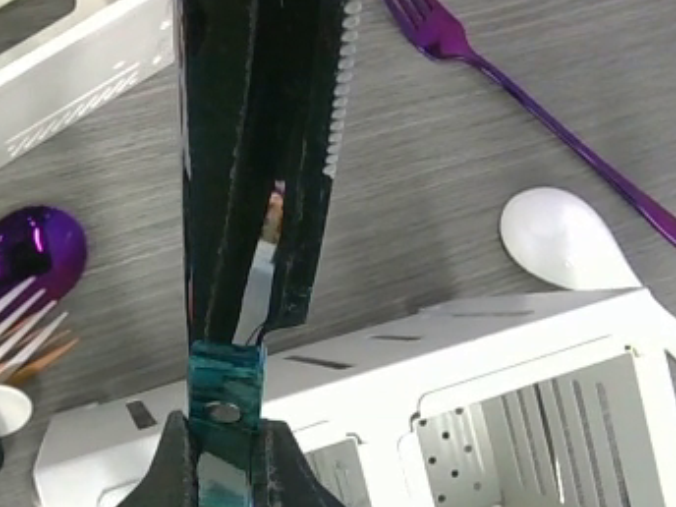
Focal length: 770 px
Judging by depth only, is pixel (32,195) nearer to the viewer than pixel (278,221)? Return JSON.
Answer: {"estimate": false}
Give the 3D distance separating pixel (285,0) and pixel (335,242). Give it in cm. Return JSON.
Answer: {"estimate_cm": 26.9}
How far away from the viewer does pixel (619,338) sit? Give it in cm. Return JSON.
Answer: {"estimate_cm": 23.8}
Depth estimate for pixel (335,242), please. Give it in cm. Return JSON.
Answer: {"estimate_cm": 35.1}
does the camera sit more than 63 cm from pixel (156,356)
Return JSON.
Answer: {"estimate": false}
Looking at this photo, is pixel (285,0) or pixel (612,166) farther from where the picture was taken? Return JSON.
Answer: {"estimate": "pixel (612,166)"}
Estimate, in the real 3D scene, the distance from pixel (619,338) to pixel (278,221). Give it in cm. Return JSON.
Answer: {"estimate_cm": 16.7}
